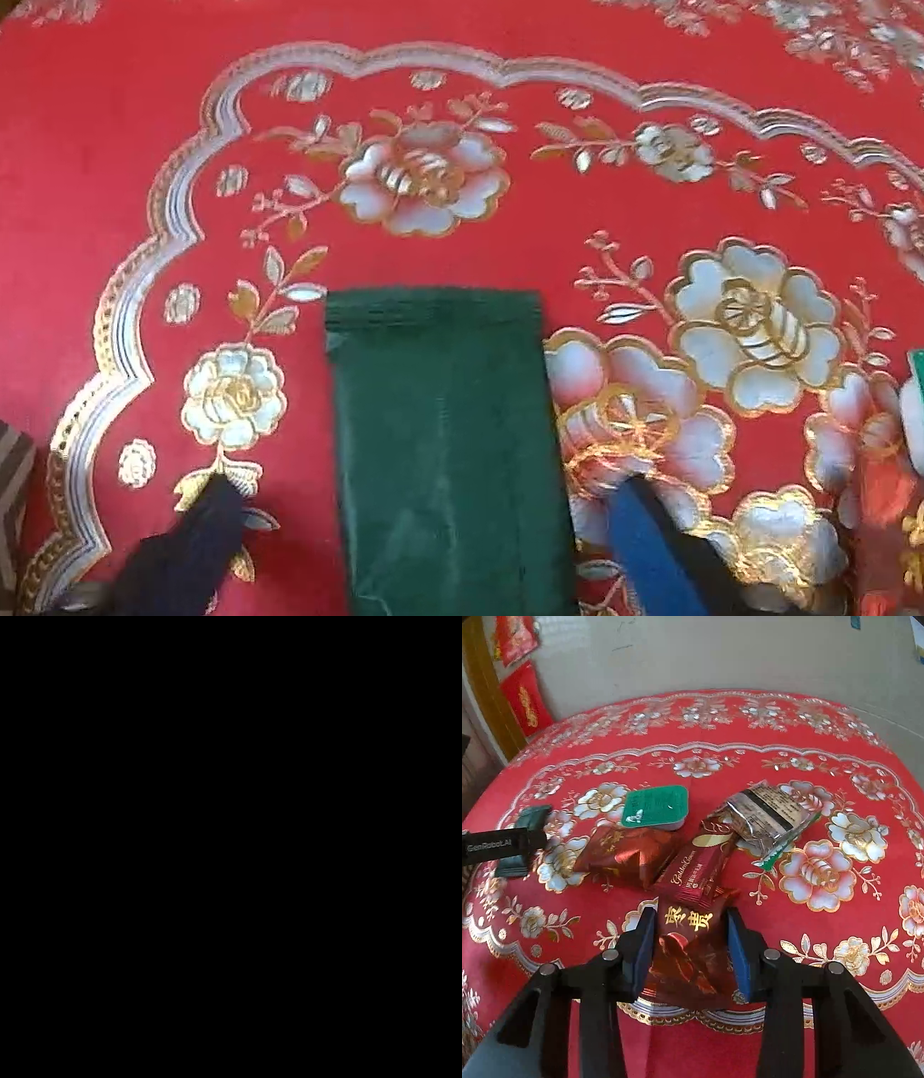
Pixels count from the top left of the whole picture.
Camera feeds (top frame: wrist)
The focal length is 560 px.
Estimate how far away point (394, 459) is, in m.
0.116
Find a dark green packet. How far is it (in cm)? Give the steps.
Position in the image: (449, 502)
Endpoints: (336, 502), (567, 489)
Span in pixels = sqrt((567 - 336)^2 + (502 - 489)^2) = 231 px
Actual span ≈ 4.9 cm
Distance = focal length * actual span / span in pixels = 560 * 4.9 / 231 = 11.9 cm
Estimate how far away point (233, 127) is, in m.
0.174
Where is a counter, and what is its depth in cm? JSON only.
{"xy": [5, 175], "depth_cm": 17.3}
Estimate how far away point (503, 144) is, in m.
0.167
